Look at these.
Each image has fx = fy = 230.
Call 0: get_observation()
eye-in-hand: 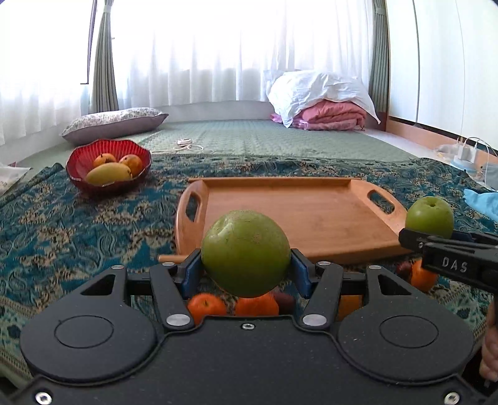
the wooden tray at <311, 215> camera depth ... 0.37 m
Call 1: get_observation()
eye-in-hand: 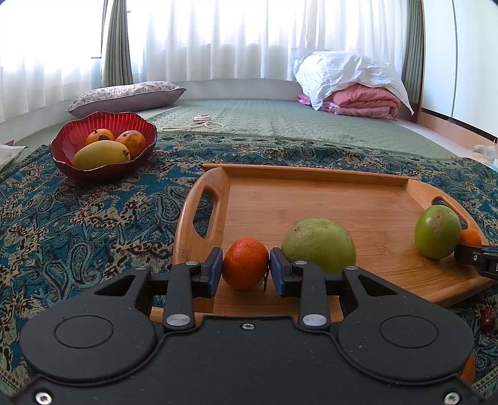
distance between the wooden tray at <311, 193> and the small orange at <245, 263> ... 0.20 m
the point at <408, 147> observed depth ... 0.67 m
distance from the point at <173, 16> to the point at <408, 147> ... 1.64 m
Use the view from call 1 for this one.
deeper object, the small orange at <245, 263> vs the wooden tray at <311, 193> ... the wooden tray
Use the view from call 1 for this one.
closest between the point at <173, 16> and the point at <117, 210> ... the point at <117, 210>
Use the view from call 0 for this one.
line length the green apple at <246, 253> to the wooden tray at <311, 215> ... 0.27 m
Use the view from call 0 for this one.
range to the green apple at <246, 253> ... 0.12 m
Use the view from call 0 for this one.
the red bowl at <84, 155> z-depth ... 0.48 m
